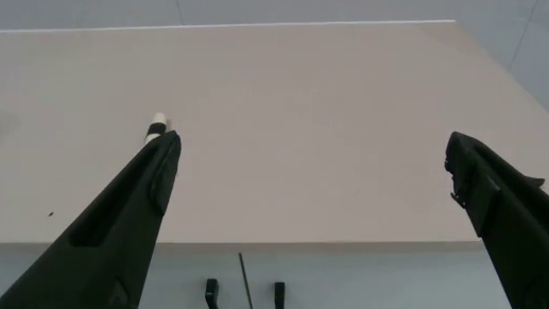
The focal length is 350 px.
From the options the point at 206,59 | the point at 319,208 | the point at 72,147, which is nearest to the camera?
the point at 319,208

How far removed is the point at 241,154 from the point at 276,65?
234 mm

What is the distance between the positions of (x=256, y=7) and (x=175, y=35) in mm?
193

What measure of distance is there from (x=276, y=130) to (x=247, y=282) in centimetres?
19.9

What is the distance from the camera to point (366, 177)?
0.40 metres

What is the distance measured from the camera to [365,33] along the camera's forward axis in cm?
69.5

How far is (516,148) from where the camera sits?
0.43 meters

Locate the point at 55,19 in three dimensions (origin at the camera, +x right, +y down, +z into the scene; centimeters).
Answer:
(-51.0, -31.6, 82.5)

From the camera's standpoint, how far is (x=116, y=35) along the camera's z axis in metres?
0.74

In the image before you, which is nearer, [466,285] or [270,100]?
[466,285]

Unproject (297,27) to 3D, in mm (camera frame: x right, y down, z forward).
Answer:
(49, -268, 726)

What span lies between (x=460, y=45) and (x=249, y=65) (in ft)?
1.34

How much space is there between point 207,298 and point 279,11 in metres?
0.63

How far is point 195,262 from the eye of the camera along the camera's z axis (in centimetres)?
38.3

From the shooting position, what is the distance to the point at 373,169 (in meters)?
0.41

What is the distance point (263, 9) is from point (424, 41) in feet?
1.17

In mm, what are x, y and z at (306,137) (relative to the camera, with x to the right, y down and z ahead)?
(42, -22, 462)

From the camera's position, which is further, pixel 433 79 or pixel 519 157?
pixel 433 79

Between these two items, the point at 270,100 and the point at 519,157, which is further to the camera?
the point at 270,100

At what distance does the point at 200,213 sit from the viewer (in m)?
0.37

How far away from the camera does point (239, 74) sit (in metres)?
0.59

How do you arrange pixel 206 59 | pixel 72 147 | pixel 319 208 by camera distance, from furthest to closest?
pixel 206 59, pixel 72 147, pixel 319 208

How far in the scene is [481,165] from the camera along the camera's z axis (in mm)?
101
